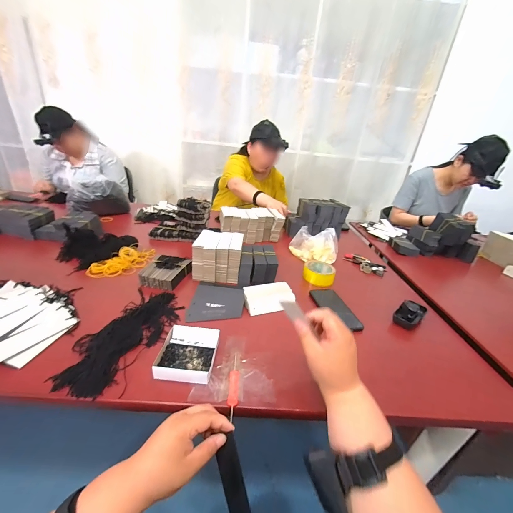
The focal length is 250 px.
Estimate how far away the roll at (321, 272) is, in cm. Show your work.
Edge pixels: (302, 274), (335, 274)
True size ≈ 10.6 cm
Size in pixels = 335 − 302 = 33 px
Distance from the camera = focal length × true size / size in pixels = 250 × 10.6 / 33 = 80.3 cm
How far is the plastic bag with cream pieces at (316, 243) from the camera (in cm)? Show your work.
Edge pixels: (289, 245), (338, 245)
True size ≈ 17.8 cm
Size in pixels = 338 − 289 = 49 px
Distance from the camera = focal length × true size / size in pixels = 250 × 17.8 / 49 = 90.8 cm
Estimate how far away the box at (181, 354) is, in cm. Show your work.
Edge pixels: (157, 355), (213, 362)
True size ≈ 10.8 cm
Size in pixels = √((213 − 157)² + (362 − 355)²) = 56 px
Distance from the camera = focal length × true size / size in pixels = 250 × 10.8 / 56 = 48.2 cm
